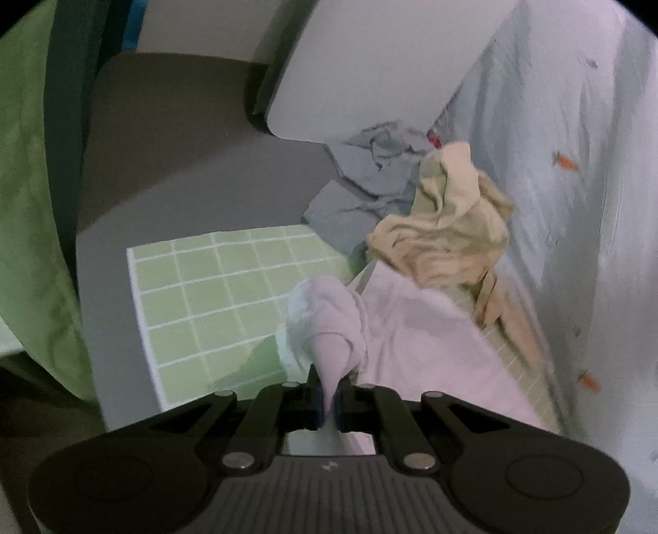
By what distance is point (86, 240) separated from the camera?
0.802ft

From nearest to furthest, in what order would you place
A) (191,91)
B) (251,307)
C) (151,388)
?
(151,388) < (251,307) < (191,91)

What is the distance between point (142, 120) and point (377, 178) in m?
0.401

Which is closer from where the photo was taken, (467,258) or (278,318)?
(278,318)

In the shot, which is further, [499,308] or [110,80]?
[499,308]

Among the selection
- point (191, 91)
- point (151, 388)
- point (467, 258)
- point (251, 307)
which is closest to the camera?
point (151, 388)

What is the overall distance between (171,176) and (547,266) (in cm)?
74.1

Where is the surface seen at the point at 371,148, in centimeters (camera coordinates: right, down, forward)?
(8.0, -26.7, 54.0)

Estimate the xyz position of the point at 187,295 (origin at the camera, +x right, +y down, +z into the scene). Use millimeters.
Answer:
(-138, 8, 275)

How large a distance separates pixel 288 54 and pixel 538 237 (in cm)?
62.4

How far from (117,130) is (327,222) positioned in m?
0.341

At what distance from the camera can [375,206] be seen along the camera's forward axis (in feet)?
1.531

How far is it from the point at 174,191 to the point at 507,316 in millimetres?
611

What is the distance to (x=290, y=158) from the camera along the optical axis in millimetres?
452

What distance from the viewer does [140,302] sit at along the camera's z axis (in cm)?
25.0

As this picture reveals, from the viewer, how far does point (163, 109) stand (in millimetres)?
361

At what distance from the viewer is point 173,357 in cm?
24.2

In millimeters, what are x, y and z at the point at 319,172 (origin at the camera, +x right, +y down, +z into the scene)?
(-15, -184, 466)

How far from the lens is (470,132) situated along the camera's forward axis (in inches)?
24.38

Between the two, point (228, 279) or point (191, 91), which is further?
point (191, 91)

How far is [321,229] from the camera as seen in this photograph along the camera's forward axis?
40.1 centimetres

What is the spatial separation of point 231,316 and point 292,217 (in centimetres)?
16.5

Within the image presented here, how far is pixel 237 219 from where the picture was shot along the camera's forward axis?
349 mm
